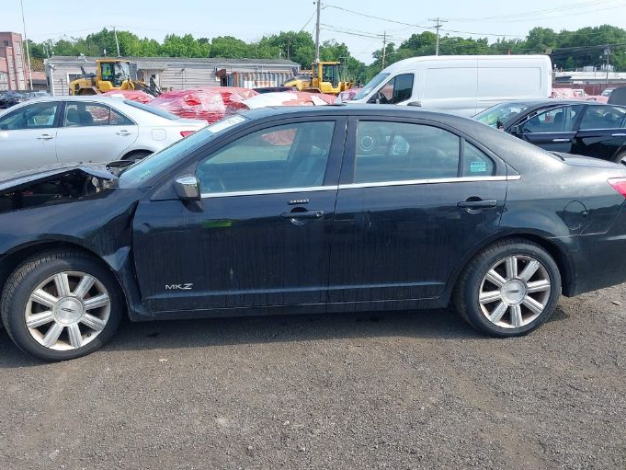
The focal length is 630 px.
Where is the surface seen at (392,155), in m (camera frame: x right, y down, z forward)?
(0.56, -0.55, 4.44)

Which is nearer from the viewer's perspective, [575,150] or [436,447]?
[436,447]

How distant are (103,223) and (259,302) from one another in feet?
3.80

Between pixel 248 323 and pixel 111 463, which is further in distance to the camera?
pixel 248 323

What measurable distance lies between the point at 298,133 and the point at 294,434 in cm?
212

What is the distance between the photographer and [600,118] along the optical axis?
1061 centimetres

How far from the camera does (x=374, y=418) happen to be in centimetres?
351

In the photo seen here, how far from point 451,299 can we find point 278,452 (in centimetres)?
205

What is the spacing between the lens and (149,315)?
4203 millimetres

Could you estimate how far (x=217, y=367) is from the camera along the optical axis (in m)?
4.10

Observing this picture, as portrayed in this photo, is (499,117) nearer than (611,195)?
No

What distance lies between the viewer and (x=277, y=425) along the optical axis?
3.44 meters

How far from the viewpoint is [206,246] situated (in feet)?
13.6

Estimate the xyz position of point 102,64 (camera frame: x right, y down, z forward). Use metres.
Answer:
(-11.61, -9.37, 34.57)

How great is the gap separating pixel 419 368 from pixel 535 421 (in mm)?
825

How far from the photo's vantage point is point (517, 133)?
10207 millimetres

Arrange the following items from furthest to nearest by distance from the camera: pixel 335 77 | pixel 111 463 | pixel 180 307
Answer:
pixel 335 77
pixel 180 307
pixel 111 463

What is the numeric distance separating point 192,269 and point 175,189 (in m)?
0.54

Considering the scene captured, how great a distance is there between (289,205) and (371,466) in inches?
70.8

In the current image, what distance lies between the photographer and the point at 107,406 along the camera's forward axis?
362cm

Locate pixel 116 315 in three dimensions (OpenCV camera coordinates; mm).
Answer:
(-1350, 555, 4248)

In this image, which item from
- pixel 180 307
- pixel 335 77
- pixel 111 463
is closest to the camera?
pixel 111 463

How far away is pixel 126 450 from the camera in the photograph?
3.20 meters
